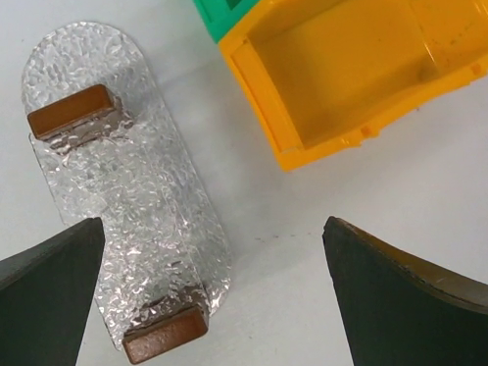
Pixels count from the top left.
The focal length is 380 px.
Question: Please report the distance between the lens and the brown block at <88, 103>.
a: 27.0 cm
b: 43.9 cm
Answer: a

Question: Please report the distance between the lens and the yellow bin.
a: 34.5 cm
b: 165.2 cm
c: 75.5 cm
Answer: a

Question: The brown block at <88, 103> — how long is it?
a: 5.9 cm
b: 3.9 cm
Answer: a

Question: what's the real distance the yellow bin at <389, 26> to the brown block at <88, 103>
a: 59.0 cm
b: 27.3 cm
Answer: b

Question: With the gripper opened to 3 cm, will the brown block at <88, 103> fit between the fingers?
a: No
b: Yes
Answer: b

